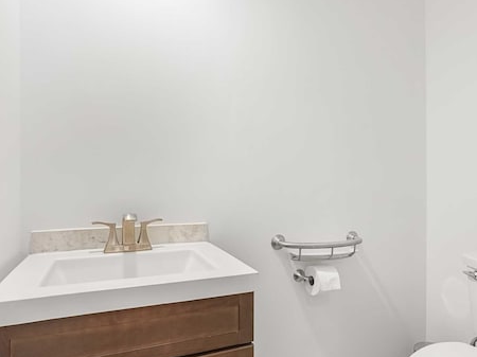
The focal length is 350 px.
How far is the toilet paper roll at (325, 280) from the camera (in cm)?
161.0
